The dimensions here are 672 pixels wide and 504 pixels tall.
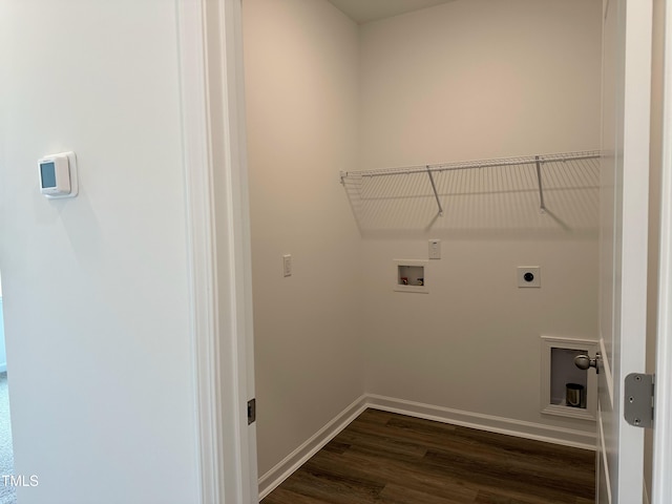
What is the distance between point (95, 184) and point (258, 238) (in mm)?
1109

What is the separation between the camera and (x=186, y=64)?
3.27 feet

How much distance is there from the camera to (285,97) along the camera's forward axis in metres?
2.48

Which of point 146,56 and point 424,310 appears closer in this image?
point 146,56

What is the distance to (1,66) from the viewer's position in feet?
4.78

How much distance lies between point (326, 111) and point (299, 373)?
1616mm

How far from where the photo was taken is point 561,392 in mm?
2832

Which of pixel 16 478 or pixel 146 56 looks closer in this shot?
pixel 146 56

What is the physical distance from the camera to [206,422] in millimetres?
1044

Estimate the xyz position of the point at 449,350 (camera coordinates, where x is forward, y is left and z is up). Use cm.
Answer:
(308, -77, -67)

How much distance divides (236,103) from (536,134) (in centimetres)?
224

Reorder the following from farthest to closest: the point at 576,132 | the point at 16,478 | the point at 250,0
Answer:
the point at 576,132, the point at 250,0, the point at 16,478

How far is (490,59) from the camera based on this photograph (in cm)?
280

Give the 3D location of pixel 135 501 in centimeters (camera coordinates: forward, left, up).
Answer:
(125, 55, -68)

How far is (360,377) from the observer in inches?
132

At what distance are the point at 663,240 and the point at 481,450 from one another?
2415mm

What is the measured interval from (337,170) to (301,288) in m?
0.86

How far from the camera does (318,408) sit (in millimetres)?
2846

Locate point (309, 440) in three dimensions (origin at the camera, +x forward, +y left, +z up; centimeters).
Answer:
(275, 16, -114)

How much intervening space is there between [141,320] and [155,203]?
12.3 inches

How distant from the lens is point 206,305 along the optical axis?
102 cm

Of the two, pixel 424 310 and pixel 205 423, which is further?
pixel 424 310

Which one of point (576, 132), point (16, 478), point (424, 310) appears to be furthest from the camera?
point (424, 310)
